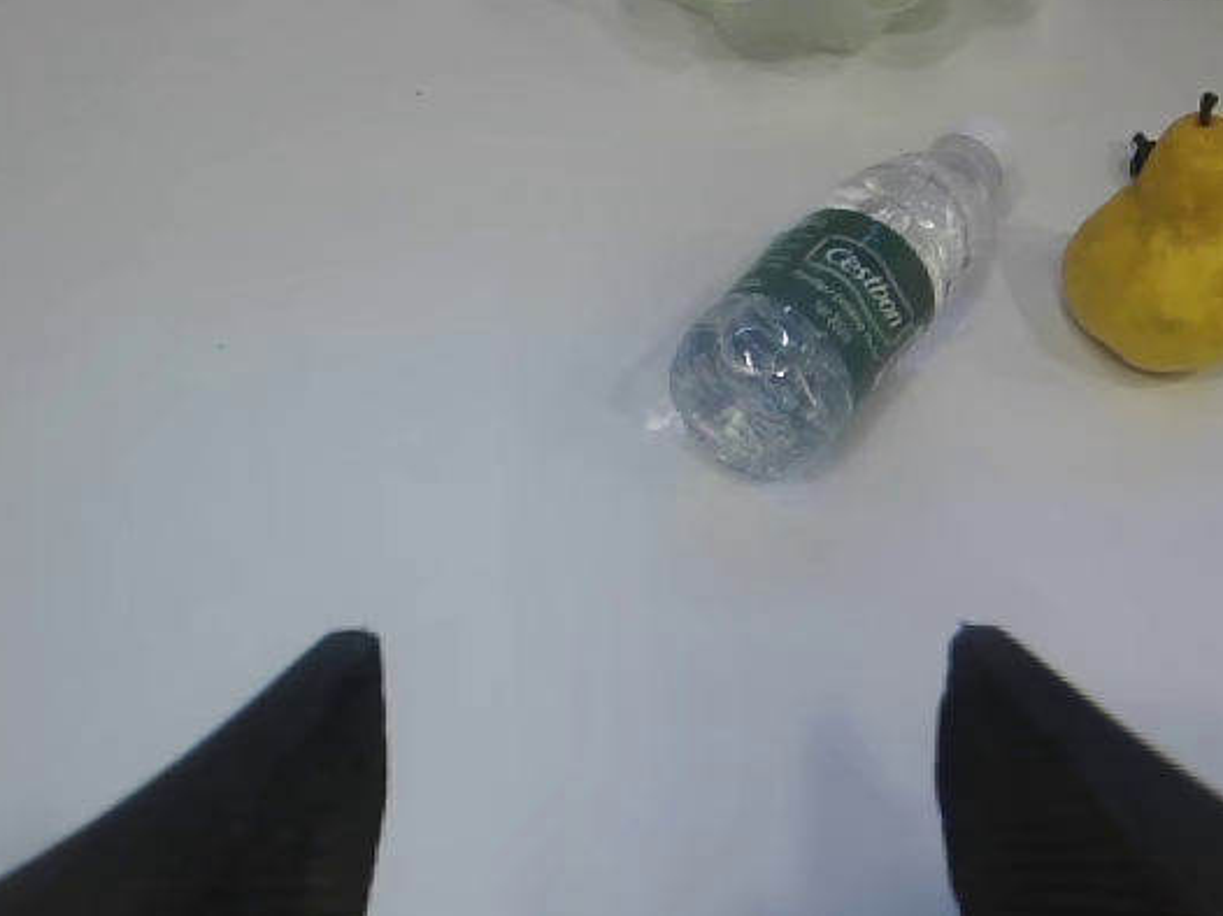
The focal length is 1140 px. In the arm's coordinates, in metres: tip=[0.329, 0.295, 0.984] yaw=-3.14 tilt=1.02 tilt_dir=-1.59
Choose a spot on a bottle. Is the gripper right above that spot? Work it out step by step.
Bottle: pixel (775, 370)
Spot straight below the gripper: below the picture
Gap right in the picture ≈ 0.045 m
Gap up in the picture ≈ 0.182 m
Picture right, in the arm's axes = (cos(yaw), sin(yaw)) = (cos(-3.14), sin(-3.14)) = (-1.000, -0.002)
Picture up, in the arm's axes = (-sin(yaw), cos(yaw)) = (0.002, -1.000)
Move = gap right * picture right + gap up * picture up = 0.045 * (-1.000, -0.002) + 0.182 * (0.002, -1.000) = (-0.045, -0.182) m
New position = tip + move = (0.329, 0.295) + (-0.045, -0.182) = (0.284, 0.113) m
Length of the move = sqrt((-0.045)^2 + (-0.182)^2) = 0.187 m
Lined up (within 0.02 m)? 0.187 >= 0.02, so no
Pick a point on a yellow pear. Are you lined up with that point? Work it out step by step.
Yellow pear: pixel (1175, 270)
Spot straight below the gripper: below the picture
Gap right in the picture ≈ 0.181 m
Gap up in the picture ≈ 0.227 m
Picture right, in the arm's axes = (cos(yaw), sin(yaw)) = (cos(-3.14), sin(-3.14)) = (-1.000, -0.002)
Picture up, in the arm's axes = (-sin(yaw), cos(yaw)) = (0.002, -1.000)
Move = gap right * picture right + gap up * picture up = 0.181 * (-1.000, -0.002) + 0.227 * (0.002, -1.000) = (-0.181, -0.227) m
New position = tip + move = (0.329, 0.295) + (-0.181, -0.227) = (0.148, 0.068) m
Length of the move = sqrt((-0.181)^2 + (-0.227)^2) = 0.290 m
Lined up (within 0.02 m)? 0.290 >= 0.02, so no
